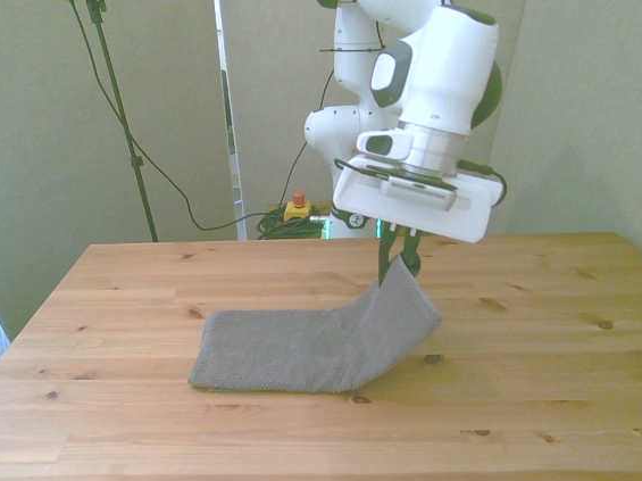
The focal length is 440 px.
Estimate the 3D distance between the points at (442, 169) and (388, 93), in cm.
12.2
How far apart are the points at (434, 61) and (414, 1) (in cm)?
25.1
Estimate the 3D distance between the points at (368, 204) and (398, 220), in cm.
4.4
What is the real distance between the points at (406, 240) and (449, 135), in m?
0.144
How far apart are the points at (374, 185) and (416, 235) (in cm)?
8.8
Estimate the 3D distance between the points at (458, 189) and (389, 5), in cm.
34.1
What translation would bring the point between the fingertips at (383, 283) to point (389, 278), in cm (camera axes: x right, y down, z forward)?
0.4, -0.8, -1.7
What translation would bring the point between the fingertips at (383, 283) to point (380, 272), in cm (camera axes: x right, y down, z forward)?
-0.8, -1.6, -1.6
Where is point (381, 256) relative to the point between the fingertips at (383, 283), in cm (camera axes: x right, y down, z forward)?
-0.8, -3.8, -2.5
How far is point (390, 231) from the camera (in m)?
0.596
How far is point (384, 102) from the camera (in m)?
0.581
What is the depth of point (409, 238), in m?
0.593
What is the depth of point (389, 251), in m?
0.606
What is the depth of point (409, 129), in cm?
52.5
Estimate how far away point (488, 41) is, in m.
0.479
